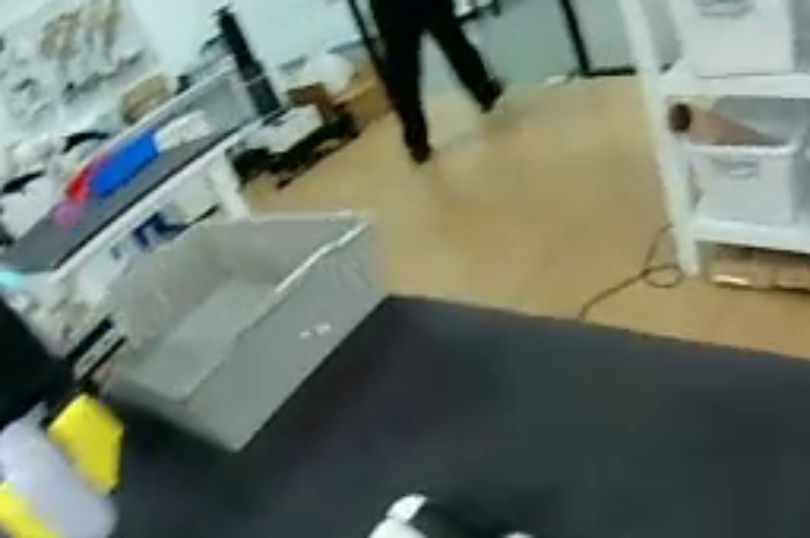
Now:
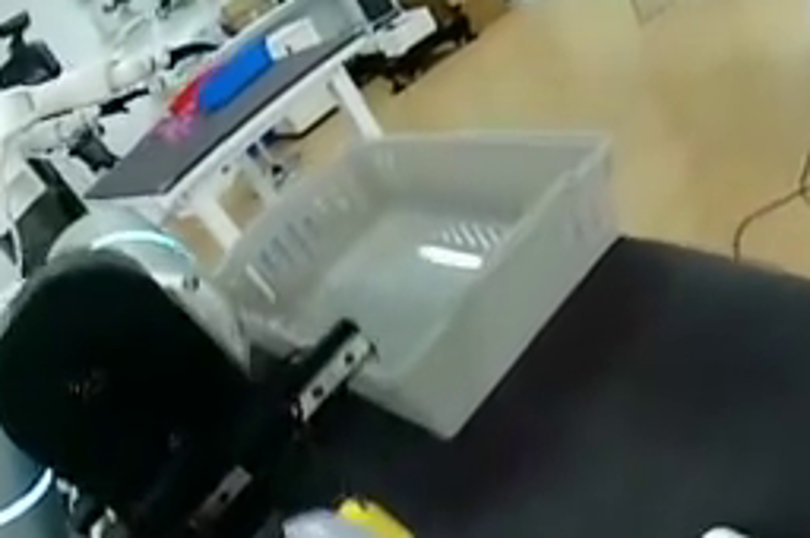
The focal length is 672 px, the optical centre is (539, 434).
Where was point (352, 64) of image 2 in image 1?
[239, 158]
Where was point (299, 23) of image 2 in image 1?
[192, 115]
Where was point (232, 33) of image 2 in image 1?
[131, 121]
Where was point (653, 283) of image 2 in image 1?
[405, 325]
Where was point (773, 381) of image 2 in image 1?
[478, 388]
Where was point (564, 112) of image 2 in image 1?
[431, 208]
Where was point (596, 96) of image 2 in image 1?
[461, 192]
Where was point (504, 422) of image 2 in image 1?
[277, 435]
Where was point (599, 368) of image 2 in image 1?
[352, 391]
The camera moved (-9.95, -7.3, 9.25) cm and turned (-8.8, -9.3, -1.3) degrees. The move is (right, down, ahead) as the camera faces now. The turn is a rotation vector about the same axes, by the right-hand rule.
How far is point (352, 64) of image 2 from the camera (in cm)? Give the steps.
Match in image 1: (239, 158)
Lens distortion: too large to triangulate
Depth by eye ≈ 339.6 cm
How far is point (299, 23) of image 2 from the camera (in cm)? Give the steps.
Match in image 1: (192, 115)
Lens distortion: too large to triangulate
Depth by eye ≈ 323.5 cm
